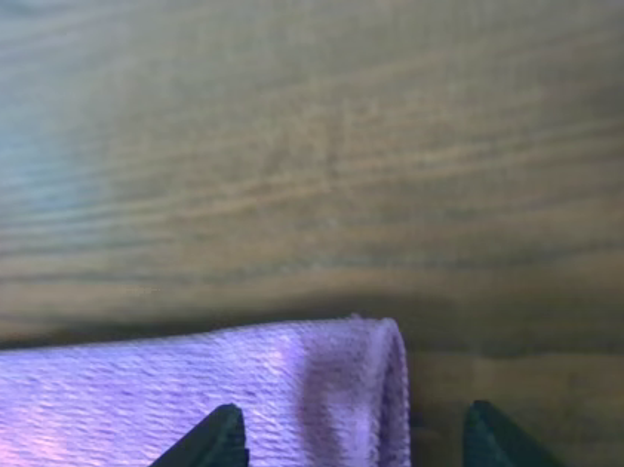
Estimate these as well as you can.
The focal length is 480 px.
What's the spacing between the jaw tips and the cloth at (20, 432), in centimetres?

Approximately 10.7 centimeters.

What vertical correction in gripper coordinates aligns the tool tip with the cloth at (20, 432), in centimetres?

3.2 centimeters down.

